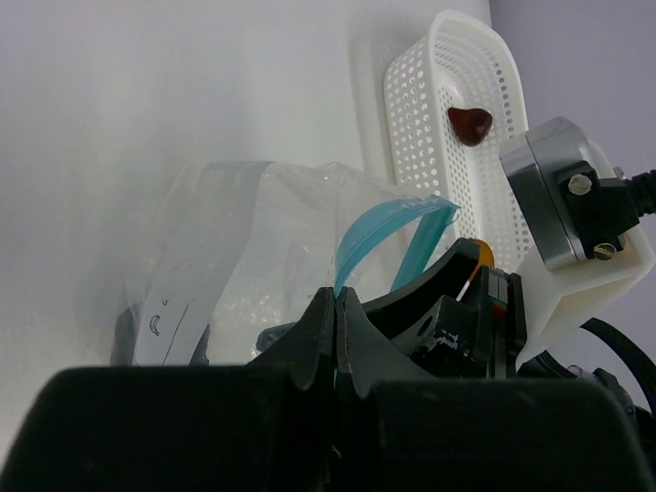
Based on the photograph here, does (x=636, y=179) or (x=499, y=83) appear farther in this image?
(x=499, y=83)

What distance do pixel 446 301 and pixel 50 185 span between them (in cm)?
24.8

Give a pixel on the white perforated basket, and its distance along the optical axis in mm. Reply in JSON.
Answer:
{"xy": [431, 114], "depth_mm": 411}

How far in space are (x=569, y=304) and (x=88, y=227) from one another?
0.886 ft

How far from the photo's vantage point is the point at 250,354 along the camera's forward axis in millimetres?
294

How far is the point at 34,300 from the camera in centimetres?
23.6

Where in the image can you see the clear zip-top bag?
(255, 230)

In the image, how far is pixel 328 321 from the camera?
108mm

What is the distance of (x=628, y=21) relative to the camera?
0.609m

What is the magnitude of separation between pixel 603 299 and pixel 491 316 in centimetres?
3.2

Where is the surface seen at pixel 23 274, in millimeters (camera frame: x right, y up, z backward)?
(-182, -16, -233)

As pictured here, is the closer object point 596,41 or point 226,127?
point 226,127

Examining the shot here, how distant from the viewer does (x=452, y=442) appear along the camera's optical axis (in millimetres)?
30

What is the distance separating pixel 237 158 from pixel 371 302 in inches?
8.15

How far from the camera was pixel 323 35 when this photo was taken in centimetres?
41.9

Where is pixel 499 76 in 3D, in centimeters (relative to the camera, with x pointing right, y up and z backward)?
(23.6, 24.1, -56.3)

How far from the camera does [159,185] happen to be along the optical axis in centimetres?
29.1

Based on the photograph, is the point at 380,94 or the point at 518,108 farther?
the point at 518,108

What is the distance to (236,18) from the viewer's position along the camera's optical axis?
347 millimetres
